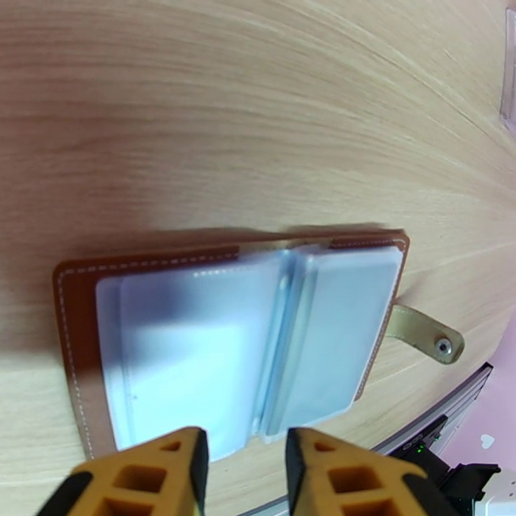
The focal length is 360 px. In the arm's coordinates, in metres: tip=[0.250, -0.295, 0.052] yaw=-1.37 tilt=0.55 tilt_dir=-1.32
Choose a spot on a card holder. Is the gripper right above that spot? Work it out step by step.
Card holder: pixel (241, 341)
Where the gripper would land: (195, 372)
Error right in the image ≈ 0.018 m
Error up in the image ≈ 0.008 m
Image right, in the arm's axes = (cos(yaw), sin(yaw)) = (cos(-1.37), sin(-1.37)) = (0.199, -0.980)
Image up, in the arm's axes = (-sin(yaw), cos(yaw)) = (0.980, 0.199)
Move = error right · image right + error up · image up = 0.018 · (0.199, -0.980) + 0.008 · (0.980, 0.199) = (0.011, -0.016) m
Goal = tip + move = (0.250, -0.295) + (0.011, -0.016) = (0.261, -0.311) m
Length of the move = √(0.011² + (-0.016)²) = 0.019 m
Lined up (within 0.02 m)? 0.019 < 0.02, so yes
